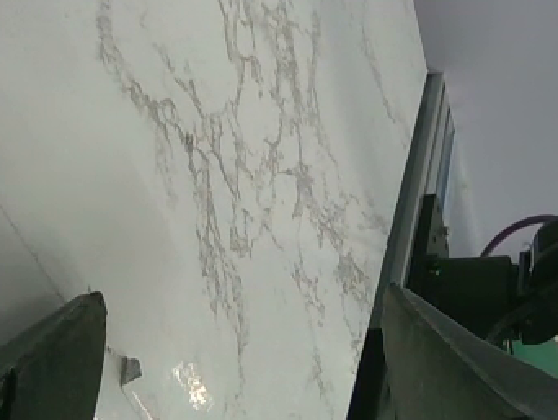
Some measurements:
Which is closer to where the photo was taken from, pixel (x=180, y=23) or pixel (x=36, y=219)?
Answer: pixel (x=36, y=219)
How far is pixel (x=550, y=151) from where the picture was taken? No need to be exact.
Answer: 73 cm
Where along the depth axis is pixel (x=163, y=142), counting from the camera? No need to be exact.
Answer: 19 cm
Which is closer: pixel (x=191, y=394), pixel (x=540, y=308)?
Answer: pixel (x=191, y=394)
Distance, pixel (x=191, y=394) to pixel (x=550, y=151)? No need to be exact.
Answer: 64 cm
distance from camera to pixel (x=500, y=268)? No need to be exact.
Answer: 46 cm
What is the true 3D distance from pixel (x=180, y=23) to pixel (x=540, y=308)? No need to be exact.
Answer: 32 cm
